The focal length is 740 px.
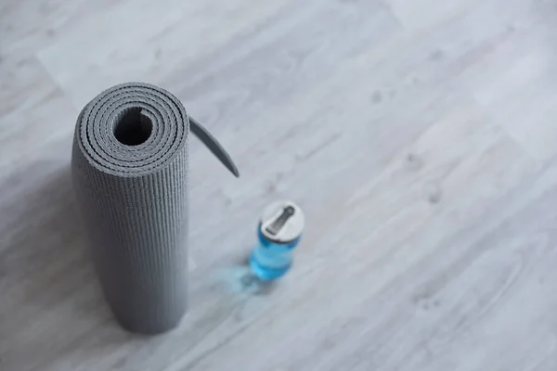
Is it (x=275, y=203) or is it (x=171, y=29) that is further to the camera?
(x=171, y=29)

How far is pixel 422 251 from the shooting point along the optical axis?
4.55 ft

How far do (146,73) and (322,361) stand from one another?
644 mm

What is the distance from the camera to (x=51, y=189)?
4.45ft

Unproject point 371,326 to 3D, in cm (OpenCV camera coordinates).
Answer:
(17, 25, 133)

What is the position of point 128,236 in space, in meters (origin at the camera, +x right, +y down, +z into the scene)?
(-0.18, 0.06, 0.90)

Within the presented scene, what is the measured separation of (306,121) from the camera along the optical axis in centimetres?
146

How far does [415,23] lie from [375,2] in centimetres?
10

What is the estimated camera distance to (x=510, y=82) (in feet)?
5.07

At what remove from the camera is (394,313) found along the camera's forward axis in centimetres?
134

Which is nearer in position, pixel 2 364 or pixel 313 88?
pixel 2 364

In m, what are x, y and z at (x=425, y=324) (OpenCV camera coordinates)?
(0.27, 0.25, 1.34)

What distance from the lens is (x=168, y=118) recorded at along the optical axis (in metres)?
0.81

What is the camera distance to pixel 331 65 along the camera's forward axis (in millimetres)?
1511

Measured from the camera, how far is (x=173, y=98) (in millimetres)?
816

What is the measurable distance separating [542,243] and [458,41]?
457 millimetres

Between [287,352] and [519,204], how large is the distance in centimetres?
54

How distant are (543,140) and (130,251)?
3.05ft

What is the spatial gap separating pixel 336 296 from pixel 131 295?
398 mm

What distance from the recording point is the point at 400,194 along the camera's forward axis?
1.42 m

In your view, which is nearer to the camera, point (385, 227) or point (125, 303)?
point (125, 303)
